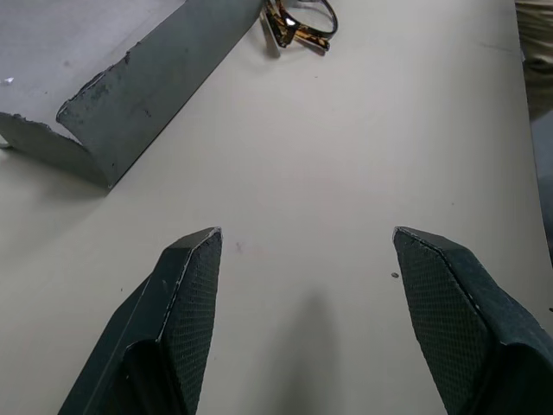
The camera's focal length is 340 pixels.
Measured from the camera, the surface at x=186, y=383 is 6.7 cm away.
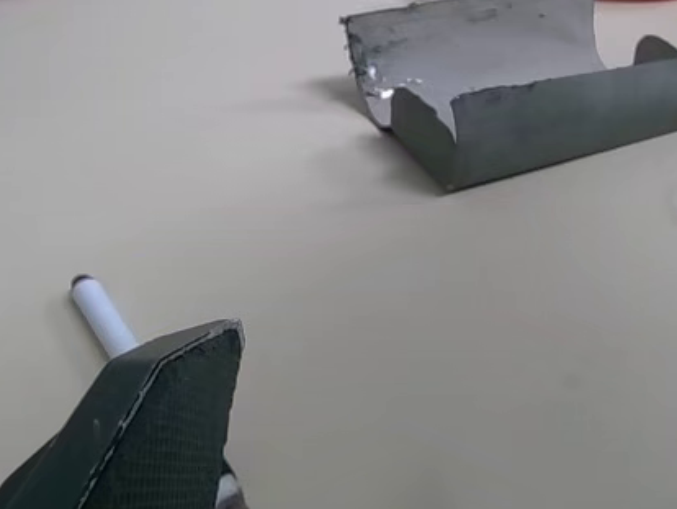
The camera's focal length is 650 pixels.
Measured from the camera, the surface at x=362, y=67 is 34.3 cm away.
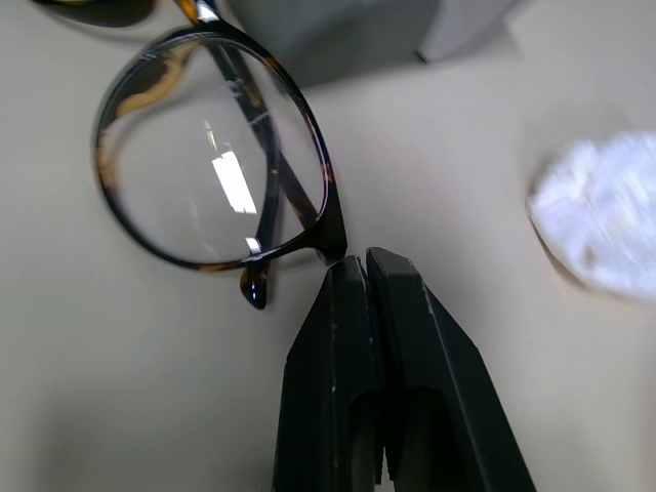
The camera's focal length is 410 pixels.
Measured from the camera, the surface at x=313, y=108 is 11.5 cm away.
